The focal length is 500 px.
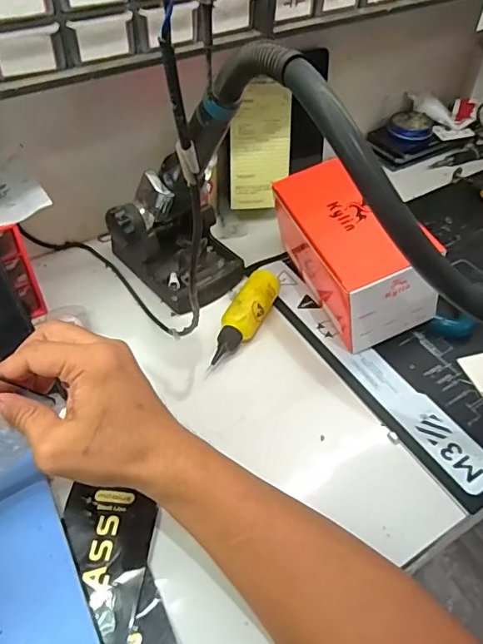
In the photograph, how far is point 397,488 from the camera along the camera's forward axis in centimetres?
41.2

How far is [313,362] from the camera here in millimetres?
498

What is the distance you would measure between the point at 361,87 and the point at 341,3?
0.823 feet

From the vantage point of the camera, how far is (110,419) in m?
0.300

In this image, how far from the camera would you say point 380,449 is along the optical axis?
1.422 feet

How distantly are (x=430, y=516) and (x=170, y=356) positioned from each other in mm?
268

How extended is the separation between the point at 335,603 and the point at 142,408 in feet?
0.529

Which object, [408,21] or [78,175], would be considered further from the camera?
[408,21]

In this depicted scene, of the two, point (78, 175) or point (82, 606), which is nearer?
point (82, 606)

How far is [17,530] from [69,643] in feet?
0.294

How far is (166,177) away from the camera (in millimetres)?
470

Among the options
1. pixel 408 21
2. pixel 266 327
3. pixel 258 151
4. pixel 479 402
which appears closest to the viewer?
pixel 479 402

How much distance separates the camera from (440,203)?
681 millimetres

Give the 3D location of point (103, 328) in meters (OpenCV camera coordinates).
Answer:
(-0.140, 0.006, 0.510)

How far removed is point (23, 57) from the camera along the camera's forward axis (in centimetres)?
35.7

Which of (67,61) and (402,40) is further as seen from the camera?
(402,40)

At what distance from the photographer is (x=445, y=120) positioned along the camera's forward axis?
2.492 feet

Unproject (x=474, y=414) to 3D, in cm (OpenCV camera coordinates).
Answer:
(21.4, 8.5, 46.0)

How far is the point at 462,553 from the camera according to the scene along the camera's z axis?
3.598 feet

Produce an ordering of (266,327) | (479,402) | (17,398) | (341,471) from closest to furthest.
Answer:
(17,398) → (341,471) → (479,402) → (266,327)

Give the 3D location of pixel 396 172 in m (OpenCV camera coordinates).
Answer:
(0.230, -0.221, 0.742)

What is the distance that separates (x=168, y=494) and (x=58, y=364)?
0.347 feet

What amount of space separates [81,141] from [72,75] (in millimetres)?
184
